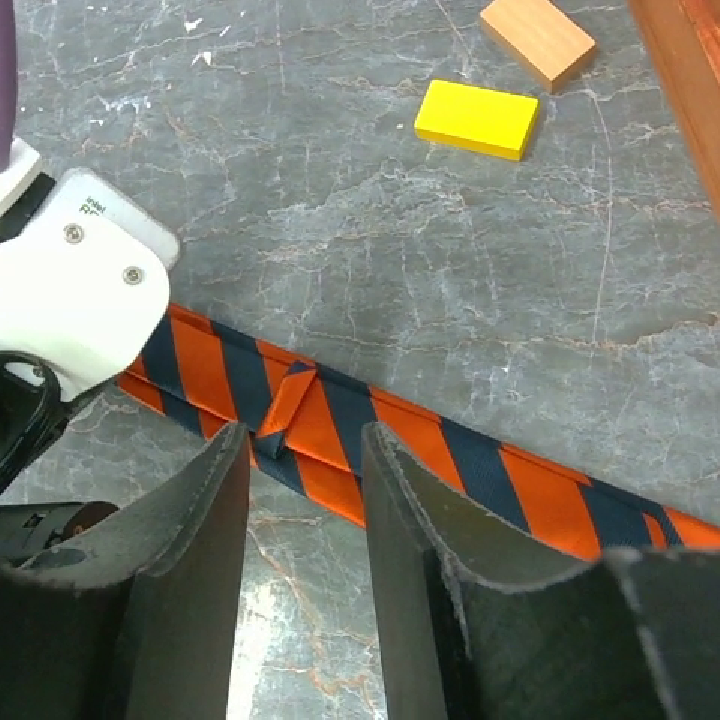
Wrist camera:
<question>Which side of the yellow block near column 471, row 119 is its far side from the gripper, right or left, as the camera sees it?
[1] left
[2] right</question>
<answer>[2]</answer>
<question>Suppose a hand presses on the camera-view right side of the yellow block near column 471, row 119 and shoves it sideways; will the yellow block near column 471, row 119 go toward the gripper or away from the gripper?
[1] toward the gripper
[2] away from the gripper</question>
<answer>[1]</answer>
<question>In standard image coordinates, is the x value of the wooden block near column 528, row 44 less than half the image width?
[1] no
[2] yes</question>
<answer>[1]</answer>
